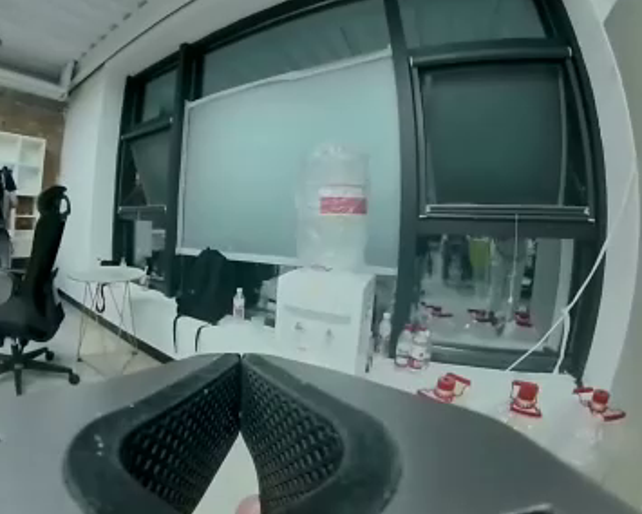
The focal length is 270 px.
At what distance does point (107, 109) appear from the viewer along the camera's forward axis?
6.301ft

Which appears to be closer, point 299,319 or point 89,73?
point 299,319

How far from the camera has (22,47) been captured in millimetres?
1208

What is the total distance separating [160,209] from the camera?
1.968 metres

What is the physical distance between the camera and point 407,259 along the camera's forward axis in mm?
1347

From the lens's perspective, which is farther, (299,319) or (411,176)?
(411,176)

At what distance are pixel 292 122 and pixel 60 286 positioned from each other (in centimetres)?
323.1

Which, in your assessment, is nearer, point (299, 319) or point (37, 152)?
point (299, 319)

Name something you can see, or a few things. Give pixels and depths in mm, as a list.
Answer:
- dispenser (326, 310): 921 mm

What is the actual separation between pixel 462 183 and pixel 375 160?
1.469ft

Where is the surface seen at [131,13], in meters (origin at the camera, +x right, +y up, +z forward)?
(-1.539, 2.151, 1.442)

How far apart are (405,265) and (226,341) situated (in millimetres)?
1018

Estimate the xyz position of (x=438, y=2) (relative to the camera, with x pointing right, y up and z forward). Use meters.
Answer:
(0.791, 1.407, 1.214)

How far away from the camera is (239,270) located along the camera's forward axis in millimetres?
1834

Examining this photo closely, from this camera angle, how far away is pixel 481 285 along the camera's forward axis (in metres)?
1.394

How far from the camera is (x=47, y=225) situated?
2.891 feet

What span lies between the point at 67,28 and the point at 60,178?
178.5 centimetres

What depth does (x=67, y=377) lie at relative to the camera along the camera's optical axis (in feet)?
3.812
